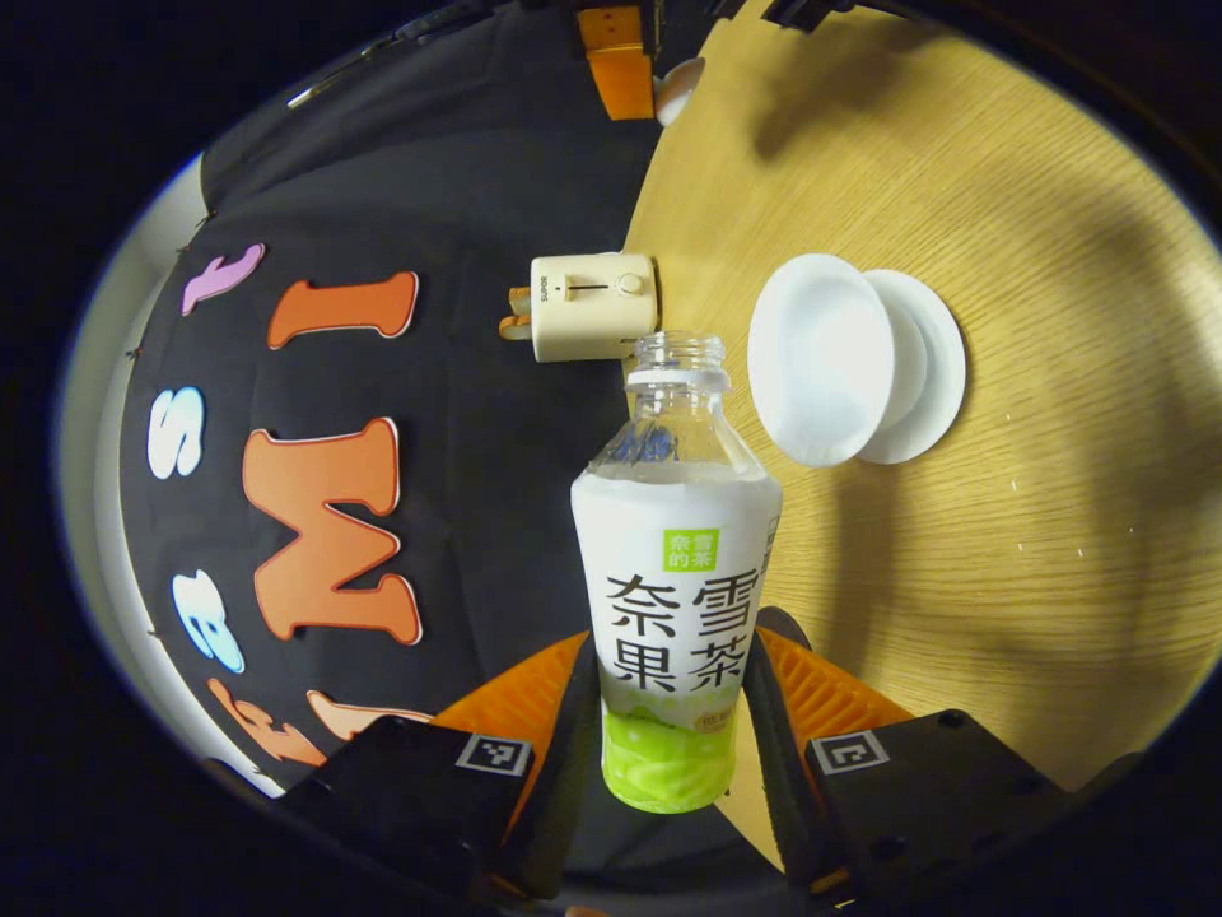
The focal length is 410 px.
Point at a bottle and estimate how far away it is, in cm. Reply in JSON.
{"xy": [674, 494], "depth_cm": 9.0}
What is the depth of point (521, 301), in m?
0.48
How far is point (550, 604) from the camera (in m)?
0.56
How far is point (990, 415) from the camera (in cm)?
12.5
